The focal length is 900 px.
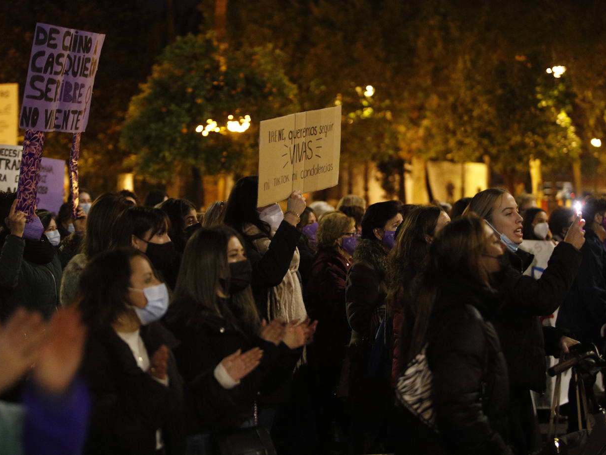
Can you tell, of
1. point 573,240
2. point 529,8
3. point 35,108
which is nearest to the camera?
point 573,240

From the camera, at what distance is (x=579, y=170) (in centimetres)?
5372

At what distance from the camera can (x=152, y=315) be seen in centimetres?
354

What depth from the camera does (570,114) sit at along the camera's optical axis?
107ft

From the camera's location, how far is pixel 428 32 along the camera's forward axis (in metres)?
28.1

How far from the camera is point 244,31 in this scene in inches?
1208

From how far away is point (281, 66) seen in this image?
2521cm

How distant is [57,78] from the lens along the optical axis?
752cm

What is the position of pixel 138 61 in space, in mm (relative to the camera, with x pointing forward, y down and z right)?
(31318, -5792, -5765)

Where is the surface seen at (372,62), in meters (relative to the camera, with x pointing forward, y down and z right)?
(28.20, -5.17, 2.17)

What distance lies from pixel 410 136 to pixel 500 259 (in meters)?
26.9

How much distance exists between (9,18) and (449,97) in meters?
14.4

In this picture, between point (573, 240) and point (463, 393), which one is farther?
point (573, 240)

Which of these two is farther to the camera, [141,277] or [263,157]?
[263,157]

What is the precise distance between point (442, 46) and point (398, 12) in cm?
178

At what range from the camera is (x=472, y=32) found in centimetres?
2785

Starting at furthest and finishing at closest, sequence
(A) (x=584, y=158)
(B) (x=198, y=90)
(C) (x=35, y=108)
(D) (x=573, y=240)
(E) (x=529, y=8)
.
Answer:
(A) (x=584, y=158) → (E) (x=529, y=8) → (B) (x=198, y=90) → (C) (x=35, y=108) → (D) (x=573, y=240)

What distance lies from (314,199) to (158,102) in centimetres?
1449

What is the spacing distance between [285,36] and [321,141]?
2399 cm

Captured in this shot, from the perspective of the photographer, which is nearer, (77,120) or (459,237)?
(459,237)

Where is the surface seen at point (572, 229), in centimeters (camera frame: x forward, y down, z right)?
(470, 1, 141)

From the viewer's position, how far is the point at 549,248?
27.9 ft

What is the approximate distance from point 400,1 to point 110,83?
9916 mm
